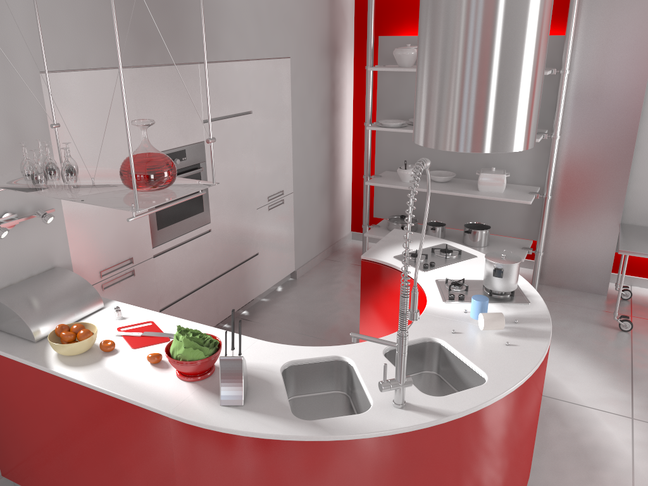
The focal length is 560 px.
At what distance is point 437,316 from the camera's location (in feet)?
9.16

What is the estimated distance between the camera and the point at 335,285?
5265 millimetres

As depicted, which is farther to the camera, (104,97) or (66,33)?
(104,97)

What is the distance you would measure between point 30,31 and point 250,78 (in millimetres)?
1841

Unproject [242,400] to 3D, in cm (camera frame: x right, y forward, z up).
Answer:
(-31, 212, -60)

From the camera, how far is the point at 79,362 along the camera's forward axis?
7.90 feet

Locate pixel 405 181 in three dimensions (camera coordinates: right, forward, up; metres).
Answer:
(0.76, 5.19, 0.57)

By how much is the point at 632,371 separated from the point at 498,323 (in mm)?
1953

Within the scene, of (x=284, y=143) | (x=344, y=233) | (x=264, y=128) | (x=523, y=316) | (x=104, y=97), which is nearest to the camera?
(x=523, y=316)

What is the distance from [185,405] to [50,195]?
943 mm

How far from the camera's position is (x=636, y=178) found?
4705 millimetres

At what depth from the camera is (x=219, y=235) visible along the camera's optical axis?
13.8 feet

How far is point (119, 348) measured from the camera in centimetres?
251

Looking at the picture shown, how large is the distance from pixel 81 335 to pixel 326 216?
3.61 meters

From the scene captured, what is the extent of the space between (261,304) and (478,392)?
2.93 metres

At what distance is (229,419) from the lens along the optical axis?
2.05 m

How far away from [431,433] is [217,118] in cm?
277

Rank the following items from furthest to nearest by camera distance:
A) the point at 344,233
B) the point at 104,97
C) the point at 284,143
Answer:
the point at 344,233 → the point at 284,143 → the point at 104,97

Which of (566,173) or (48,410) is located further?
(566,173)

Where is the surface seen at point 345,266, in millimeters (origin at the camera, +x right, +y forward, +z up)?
(215, 5702, -241)

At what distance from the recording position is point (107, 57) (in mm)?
3047

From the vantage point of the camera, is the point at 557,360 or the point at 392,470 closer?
the point at 392,470

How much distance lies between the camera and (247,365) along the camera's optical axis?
2.38m
